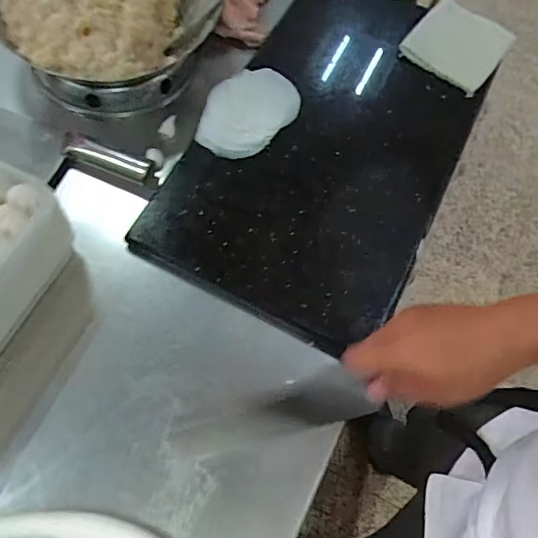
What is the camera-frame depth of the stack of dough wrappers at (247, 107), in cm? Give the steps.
Edge pixels: (204, 148), (283, 75)
Physical size across the view ≈ 14.2 cm
Apparent size = √((283 - 204)² + (148 - 75)²) = 108 px
Focal length ≈ 480 px
Depth = focal length · physical size / apparent size = 480 · 14.2 / 108 = 63.1 cm
